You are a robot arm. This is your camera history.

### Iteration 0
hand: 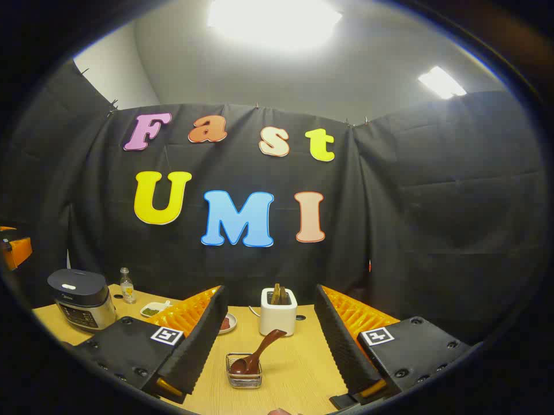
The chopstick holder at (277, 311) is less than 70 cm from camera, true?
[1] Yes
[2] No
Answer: 1
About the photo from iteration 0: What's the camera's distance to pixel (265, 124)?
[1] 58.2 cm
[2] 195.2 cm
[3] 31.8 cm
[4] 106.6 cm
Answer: 4
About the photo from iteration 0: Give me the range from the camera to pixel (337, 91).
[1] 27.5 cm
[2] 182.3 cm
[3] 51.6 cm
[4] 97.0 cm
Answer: 2

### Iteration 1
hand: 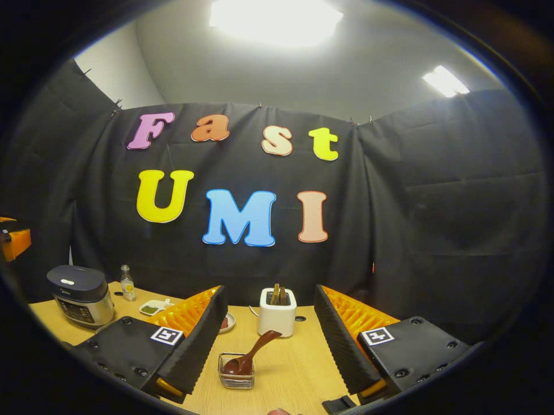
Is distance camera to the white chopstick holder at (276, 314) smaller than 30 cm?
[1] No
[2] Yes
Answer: 1
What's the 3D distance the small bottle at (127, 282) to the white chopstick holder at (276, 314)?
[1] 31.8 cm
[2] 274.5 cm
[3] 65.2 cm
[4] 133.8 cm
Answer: 3
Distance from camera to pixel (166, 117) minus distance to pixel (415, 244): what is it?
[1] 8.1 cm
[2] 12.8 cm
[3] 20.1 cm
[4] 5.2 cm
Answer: 3

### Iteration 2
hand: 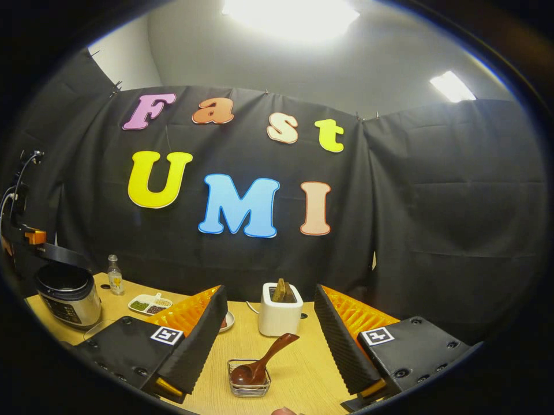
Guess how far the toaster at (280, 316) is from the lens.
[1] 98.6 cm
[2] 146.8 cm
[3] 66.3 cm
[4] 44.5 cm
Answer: 4
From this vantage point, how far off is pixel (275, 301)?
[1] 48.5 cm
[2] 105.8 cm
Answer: 1
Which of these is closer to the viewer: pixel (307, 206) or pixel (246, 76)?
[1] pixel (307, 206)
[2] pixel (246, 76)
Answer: 1
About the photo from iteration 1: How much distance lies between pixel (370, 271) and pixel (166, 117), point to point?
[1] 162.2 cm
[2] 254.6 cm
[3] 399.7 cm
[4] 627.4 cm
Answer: 1
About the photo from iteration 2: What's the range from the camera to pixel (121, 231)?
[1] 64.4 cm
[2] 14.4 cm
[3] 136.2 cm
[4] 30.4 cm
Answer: 1
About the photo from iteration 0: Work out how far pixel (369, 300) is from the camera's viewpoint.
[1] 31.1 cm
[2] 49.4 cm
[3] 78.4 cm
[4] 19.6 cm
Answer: 3
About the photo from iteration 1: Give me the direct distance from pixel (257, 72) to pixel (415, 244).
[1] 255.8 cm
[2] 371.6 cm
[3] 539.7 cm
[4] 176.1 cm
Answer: 1
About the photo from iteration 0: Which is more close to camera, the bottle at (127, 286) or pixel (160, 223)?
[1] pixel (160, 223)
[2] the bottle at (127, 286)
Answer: 2
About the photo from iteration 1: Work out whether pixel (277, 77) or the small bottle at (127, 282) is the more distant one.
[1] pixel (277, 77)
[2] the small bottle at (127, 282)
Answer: 1
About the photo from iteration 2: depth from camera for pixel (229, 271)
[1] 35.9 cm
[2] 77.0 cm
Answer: 2
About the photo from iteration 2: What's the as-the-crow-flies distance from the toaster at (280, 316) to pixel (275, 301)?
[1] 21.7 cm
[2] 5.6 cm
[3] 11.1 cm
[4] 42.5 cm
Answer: 2
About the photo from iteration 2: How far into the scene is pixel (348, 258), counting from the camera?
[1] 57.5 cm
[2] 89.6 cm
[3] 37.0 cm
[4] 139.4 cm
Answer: 2
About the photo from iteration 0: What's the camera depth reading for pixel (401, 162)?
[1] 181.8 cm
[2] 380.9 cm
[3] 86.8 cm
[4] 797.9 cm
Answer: 3
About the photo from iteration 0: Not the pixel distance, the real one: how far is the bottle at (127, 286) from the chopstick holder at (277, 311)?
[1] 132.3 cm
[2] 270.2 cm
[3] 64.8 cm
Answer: 3
